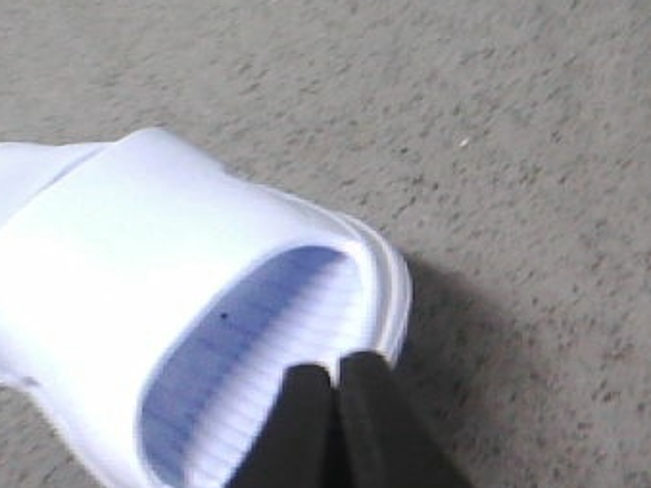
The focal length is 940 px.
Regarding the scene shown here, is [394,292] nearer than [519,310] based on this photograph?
Yes

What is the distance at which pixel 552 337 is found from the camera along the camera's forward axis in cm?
29.8

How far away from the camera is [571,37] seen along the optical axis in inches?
14.39

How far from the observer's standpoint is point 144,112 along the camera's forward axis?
1.479 ft

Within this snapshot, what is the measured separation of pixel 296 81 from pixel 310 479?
345 mm

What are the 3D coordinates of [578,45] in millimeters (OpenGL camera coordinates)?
(99, 77, -362)

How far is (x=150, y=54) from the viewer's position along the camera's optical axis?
47.7cm

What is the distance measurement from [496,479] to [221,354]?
0.09 m

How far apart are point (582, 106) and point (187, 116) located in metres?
0.18

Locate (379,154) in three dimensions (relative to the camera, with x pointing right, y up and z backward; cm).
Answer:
(2.1, 3.6, -37.3)

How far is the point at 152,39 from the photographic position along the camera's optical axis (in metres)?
0.48

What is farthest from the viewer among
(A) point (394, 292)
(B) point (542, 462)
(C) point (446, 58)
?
(C) point (446, 58)

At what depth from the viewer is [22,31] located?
543 mm

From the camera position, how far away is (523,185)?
1.100ft

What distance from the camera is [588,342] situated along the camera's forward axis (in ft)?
0.96

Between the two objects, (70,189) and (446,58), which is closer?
(70,189)

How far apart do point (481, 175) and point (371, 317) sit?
12.2cm

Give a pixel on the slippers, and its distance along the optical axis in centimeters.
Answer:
(102, 271), 26.5 centimeters
